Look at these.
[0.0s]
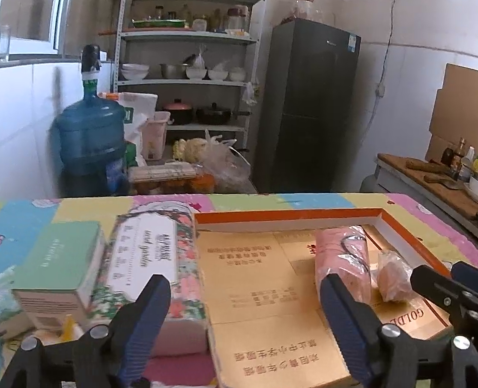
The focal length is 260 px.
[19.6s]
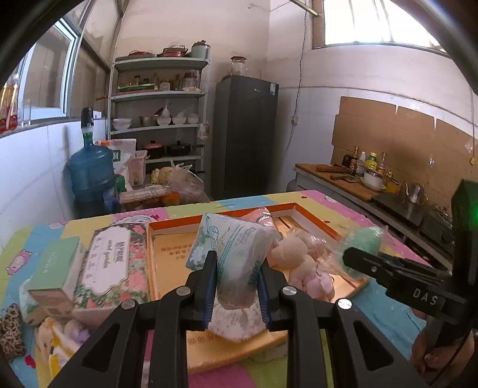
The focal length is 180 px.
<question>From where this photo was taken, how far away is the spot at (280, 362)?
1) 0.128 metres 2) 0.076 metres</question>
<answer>1</answer>
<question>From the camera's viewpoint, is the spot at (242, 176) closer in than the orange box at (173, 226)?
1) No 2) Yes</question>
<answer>1</answer>
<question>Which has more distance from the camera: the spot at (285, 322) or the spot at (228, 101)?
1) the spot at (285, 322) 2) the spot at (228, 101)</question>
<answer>2</answer>
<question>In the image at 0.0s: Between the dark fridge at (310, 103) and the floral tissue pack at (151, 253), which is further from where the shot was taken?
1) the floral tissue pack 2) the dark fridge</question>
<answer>2</answer>
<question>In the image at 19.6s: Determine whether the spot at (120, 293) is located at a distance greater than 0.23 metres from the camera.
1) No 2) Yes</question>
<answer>1</answer>
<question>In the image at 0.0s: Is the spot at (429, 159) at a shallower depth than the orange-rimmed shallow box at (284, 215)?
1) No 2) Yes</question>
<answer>1</answer>
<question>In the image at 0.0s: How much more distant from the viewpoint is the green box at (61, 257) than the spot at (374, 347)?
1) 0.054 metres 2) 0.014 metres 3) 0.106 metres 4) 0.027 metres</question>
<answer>3</answer>
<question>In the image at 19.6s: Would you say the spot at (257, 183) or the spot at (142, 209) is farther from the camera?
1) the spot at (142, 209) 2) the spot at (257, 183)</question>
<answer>2</answer>
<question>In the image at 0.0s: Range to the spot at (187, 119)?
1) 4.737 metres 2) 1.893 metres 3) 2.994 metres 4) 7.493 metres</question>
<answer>2</answer>
